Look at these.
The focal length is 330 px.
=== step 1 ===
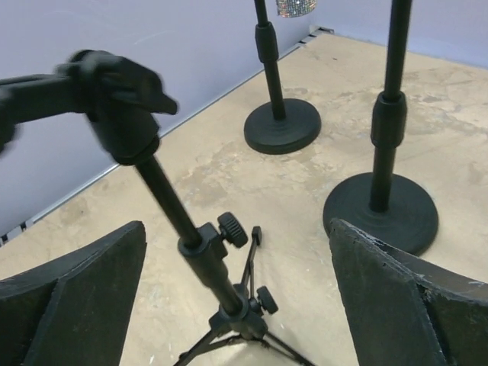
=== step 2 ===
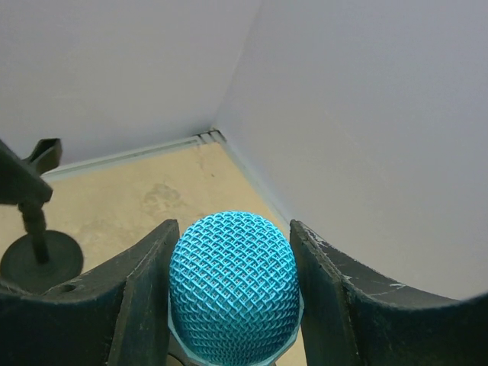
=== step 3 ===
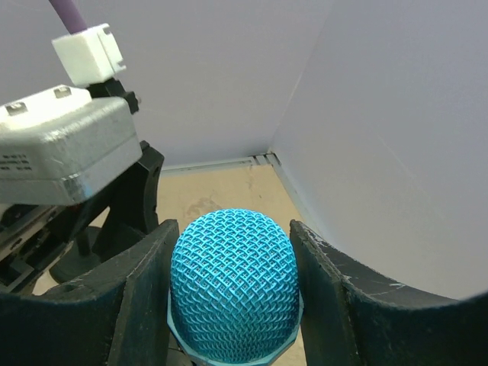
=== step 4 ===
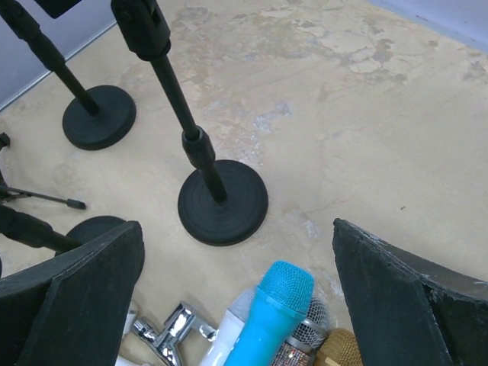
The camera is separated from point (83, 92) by 44.4 centimetres.
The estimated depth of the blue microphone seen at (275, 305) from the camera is 26.6 centimetres.
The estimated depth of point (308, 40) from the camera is 51.2 centimetres.
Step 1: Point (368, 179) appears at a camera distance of 36.3 centimetres.
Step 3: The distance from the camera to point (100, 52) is 12.6 centimetres.
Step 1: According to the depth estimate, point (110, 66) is 11.3 centimetres from the camera.
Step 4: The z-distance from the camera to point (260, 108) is 46.6 centimetres.
